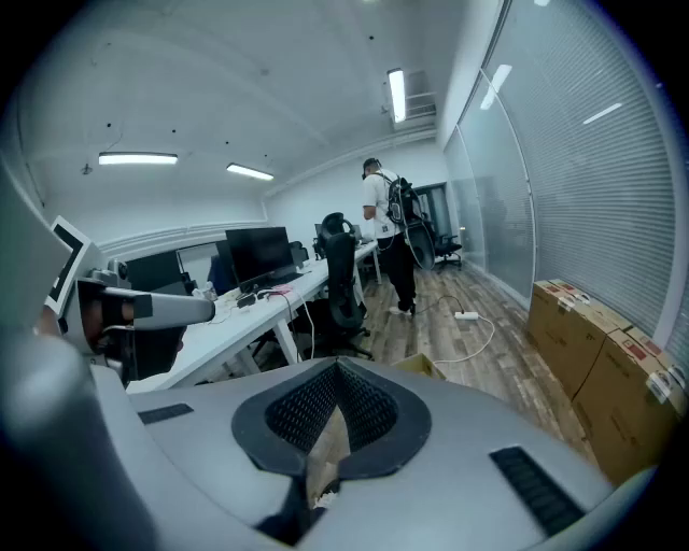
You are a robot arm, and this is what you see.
[request] How far is the spot at pixel (x=253, y=214) from where the picture was taken?
[A] 2.06m [B] 8.12m [C] 4.09m [D] 16.14m
[reply] [C]
[request] From the spot at pixel (x=309, y=277), how far is the spot at pixel (x=448, y=201)?
[A] 1.96m [B] 3.80m
[reply] [B]
[request] What distance is the spot at pixel (x=324, y=170) from the camera at?
[A] 3.65m [B] 7.60m [C] 15.83m
[reply] [A]
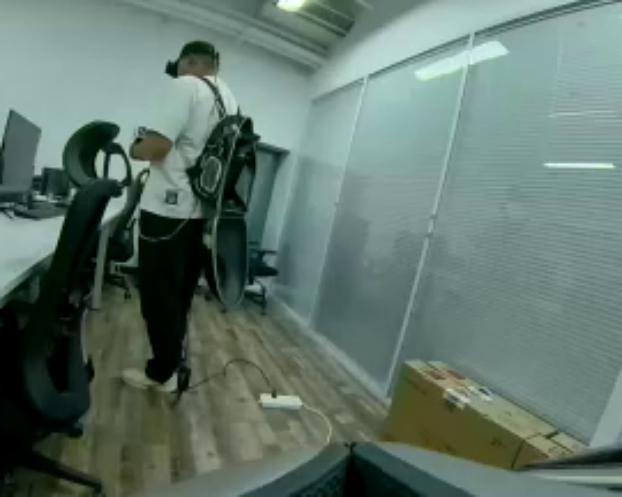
[request] How far is the spot at pixel (x=236, y=26) from where the picture was taken?
[A] 3.34m [B] 1.61m [C] 6.93m [D] 0.78m
[reply] [A]
[request] From the spot at pixel (x=369, y=228), how far is the spot at pixel (x=572, y=5)?
[A] 3.56m [B] 6.92m [C] 1.84m
[reply] [C]
[request] What distance is the spot at pixel (x=134, y=325) from the camera at?
[A] 2.34m [B] 0.66m [C] 1.24m
[reply] [A]
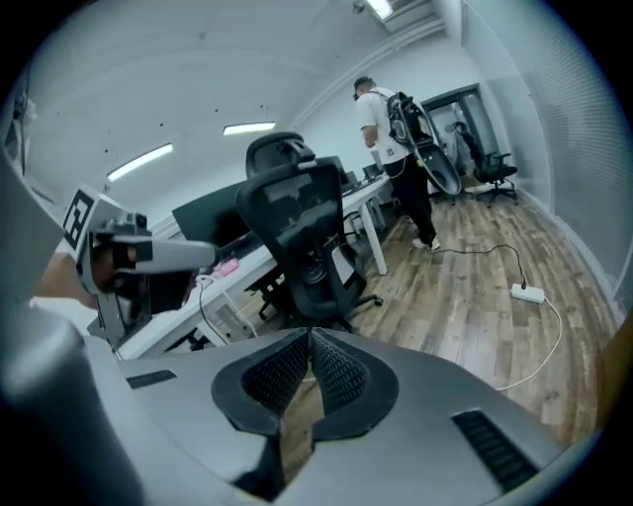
[request] How far is the spot at pixel (x=191, y=154) from where the picture was taken?
[A] 4.88m [B] 2.47m [C] 18.95m [D] 9.61m
[reply] [B]
[request] From the spot at pixel (x=191, y=154), how far is the spot at pixel (x=326, y=202)?
[A] 6.89m [B] 4.02m [C] 11.79m [D] 2.35m
[reply] [B]
[request] What distance is the spot at pixel (x=238, y=153) from the camera at?
[A] 3.24m [B] 1.82m [C] 1.02m
[reply] [A]
